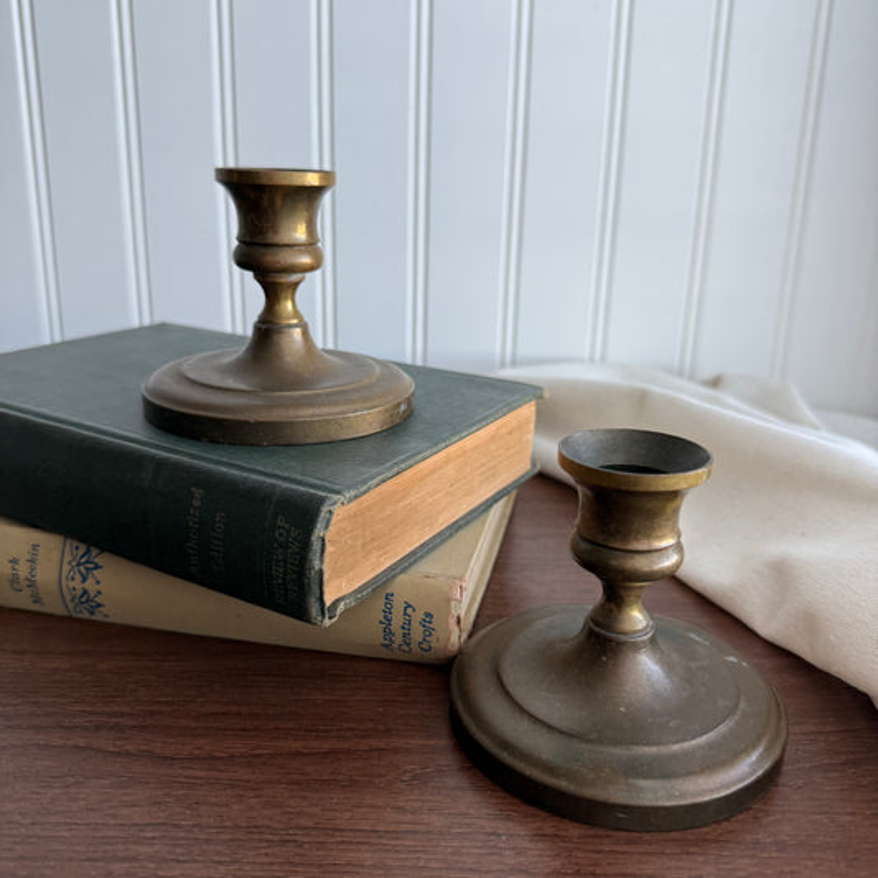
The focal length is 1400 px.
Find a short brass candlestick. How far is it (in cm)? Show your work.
Position in the image: (620, 667)
Opposite edges: (613, 430), (630, 829)
Span in the image = √((630 - 613)² + (829 - 430)²) = 399 px
True span ≈ 10.3 cm
Depth = focal length × true span / span in the image = 1400 × 10.3 / 399 = 36.1 cm
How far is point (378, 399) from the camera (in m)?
0.422
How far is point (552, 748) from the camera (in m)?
0.353
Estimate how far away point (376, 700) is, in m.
0.397
